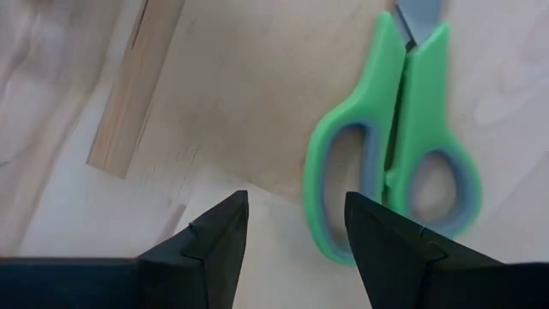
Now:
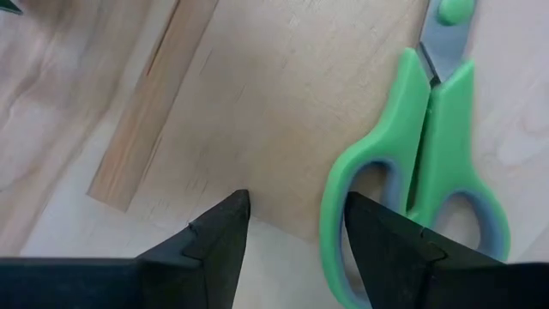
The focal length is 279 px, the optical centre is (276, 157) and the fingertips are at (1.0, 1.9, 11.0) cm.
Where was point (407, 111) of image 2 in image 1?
[384, 73]
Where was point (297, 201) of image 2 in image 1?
[281, 162]
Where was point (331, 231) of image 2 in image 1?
[314, 194]
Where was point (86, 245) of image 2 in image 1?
[89, 216]
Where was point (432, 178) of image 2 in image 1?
[407, 137]
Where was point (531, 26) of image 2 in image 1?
out of view
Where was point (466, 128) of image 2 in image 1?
[439, 89]
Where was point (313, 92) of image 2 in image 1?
[294, 58]
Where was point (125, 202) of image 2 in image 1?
[123, 169]
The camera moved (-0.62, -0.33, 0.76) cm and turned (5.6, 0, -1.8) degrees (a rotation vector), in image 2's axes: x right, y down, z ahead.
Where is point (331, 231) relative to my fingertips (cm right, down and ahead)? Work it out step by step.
Match in image 1: (314, 194)
Lens distortion: small
Corrected for the turn = (314, 194) rotated by (-5.6, 0, 1.8) degrees = (313, 223)
Shift in x = 313 − 331 = -18 px
Pixels from centre = 313 − 276 = 37 px
Depth = (focal length × move right − pixels from centre × move ahead) / shift = (279 × (-0.62) − 37 × 0.76) / (-18) = (-172.98 − 28.12) / (-18) = -201.1 / (-18) = 11.2 cm
Right of the camera = (x − centre x) × depth / focal length = (331 − 276) × 11.2 / 279 = 2.2 cm
Down from the camera = (y − centre y) × depth / focal length = (231 − 157) × 11.2 / 279 = 3.0 cm
From the fingertips = (right, down, depth) − fingertips = (2.2, 3.0, 11.2) − (1.0, 1.9, 11.0) = (1.2, 1.1, 0.2) cm
Between the fingers? maybe
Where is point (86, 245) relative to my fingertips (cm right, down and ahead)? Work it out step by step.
Match in image 1: (89, 216)
Lens distortion: small, but the point shifts too little to triangulate reliably
Estimated depth ≈ 11.4 cm
Right of the camera ≈ -7.9 cm
Down from the camera ≈ 3.7 cm
From the fingertips = (right, down, depth) − fingertips = (-7.9, 3.7, 11.4) − (1.0, 1.9, 11.0) = (-8.9, 1.8, 0.4) cm
Between the fingers? no
